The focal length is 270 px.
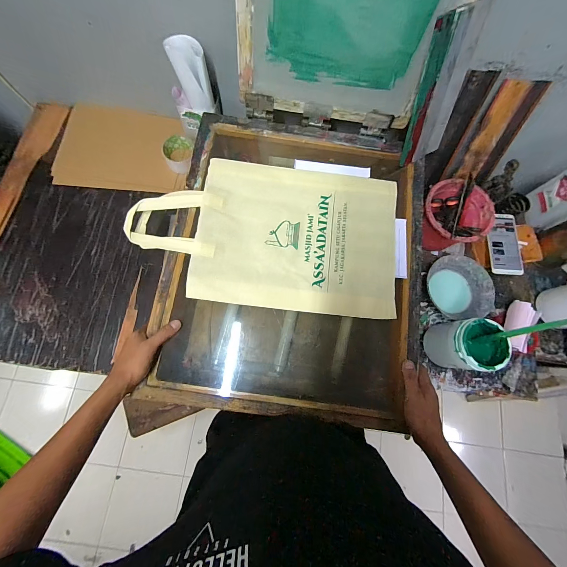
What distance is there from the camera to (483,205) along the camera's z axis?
2.039 ft

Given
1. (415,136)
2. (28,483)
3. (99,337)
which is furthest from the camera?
(99,337)

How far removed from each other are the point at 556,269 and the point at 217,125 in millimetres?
941

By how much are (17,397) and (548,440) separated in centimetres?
265.3

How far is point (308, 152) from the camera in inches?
26.76

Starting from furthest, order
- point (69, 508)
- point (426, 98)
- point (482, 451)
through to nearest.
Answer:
1. point (482, 451)
2. point (69, 508)
3. point (426, 98)

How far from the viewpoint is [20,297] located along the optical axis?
0.651 m

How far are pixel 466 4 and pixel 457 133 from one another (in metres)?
0.288

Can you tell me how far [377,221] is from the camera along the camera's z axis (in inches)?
21.77

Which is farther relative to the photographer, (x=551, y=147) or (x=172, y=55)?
(x=551, y=147)

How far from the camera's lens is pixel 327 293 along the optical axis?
0.517 metres

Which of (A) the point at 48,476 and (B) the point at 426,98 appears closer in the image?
(A) the point at 48,476

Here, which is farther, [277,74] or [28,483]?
[277,74]

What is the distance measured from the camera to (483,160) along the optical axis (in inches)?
25.50

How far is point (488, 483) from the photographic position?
131.2cm

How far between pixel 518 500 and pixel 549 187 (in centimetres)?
141.0

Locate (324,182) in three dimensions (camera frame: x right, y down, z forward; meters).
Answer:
(0.088, -0.216, 0.574)

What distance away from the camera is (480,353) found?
1.837 ft

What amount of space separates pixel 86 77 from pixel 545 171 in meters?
1.400

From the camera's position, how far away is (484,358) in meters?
0.552

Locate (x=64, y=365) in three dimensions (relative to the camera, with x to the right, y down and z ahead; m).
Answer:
(-0.490, 0.183, 0.602)

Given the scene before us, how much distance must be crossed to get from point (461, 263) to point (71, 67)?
121.8 centimetres

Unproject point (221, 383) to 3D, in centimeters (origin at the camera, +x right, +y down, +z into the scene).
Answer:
(-12.8, 20.7, 55.4)
